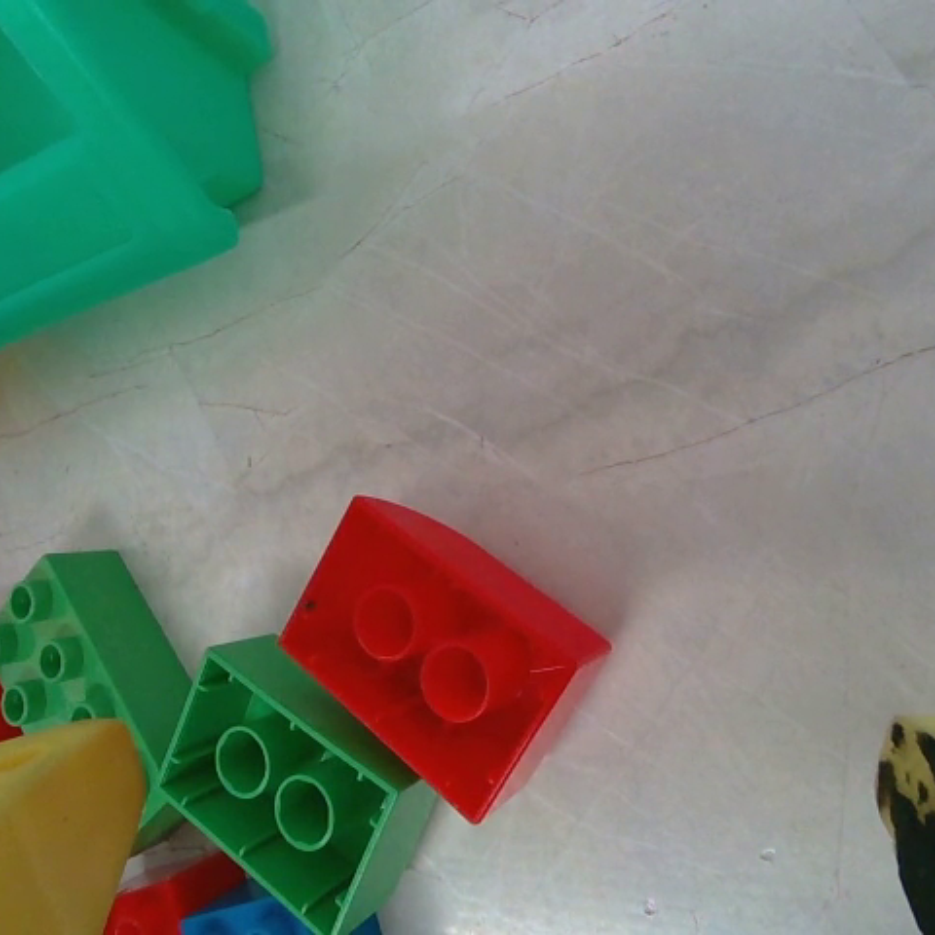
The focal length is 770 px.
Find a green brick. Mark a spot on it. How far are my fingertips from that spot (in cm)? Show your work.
Where the fingertips would meet: pixel (507, 758), depth: about 9.3 cm
Green brick: pixel (273, 768), depth: about 13.8 cm
Ahead = object depth - fingertip depth = 13.8 - 9.3 = 4.5 cm
Right of the fingertips: about -4.2 cm
Down from the fingertips: about 1.9 cm
Total distance = sqrt(ahead^2 + right^2 + down^2) = sqrt(4.5^2 + (-4.2)^2 + 1.9^2) = 6.4 cm
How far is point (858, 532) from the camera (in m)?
0.119
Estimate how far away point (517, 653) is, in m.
0.122
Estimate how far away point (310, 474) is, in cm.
16.5
